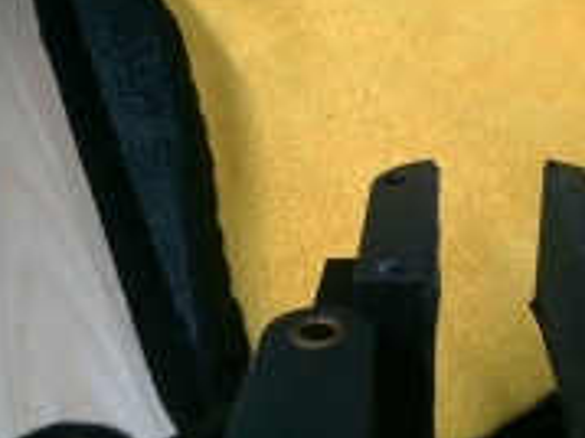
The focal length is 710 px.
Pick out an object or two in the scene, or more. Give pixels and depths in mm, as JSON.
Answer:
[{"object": "cloth", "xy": [462, 21], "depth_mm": 192}]

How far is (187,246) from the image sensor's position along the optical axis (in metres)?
0.172

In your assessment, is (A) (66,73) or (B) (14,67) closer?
(A) (66,73)

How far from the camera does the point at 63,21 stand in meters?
0.221

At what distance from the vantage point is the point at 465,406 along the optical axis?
4.71 inches

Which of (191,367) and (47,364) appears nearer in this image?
(191,367)

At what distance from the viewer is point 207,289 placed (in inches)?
6.54

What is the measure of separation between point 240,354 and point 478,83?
0.090 meters

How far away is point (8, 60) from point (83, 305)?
0.115 metres

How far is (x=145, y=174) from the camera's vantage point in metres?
0.188

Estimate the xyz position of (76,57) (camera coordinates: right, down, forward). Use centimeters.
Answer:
(-6.1, -4.7, 21.4)

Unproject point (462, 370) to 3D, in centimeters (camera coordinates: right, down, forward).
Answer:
(3.0, 2.7, 12.6)

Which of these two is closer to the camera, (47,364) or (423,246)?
(423,246)

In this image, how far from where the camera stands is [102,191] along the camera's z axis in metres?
0.192

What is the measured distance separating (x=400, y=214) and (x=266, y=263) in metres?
0.088

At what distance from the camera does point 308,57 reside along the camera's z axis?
0.204m

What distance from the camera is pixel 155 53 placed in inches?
7.75

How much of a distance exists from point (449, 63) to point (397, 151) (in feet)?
0.102
